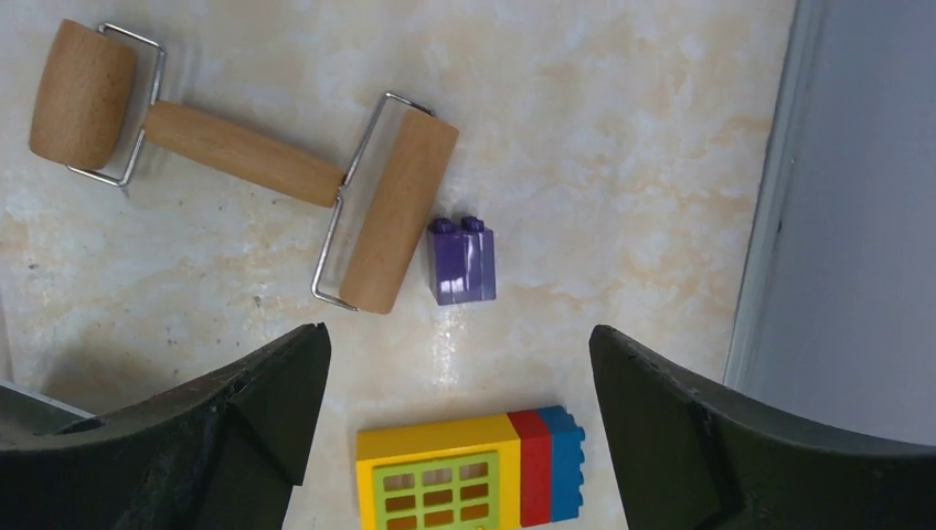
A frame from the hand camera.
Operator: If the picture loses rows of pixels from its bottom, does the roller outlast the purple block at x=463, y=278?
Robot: yes
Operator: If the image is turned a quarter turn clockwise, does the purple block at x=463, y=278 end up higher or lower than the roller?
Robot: lower
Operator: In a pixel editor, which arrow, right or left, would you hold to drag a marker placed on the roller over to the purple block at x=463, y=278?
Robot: right
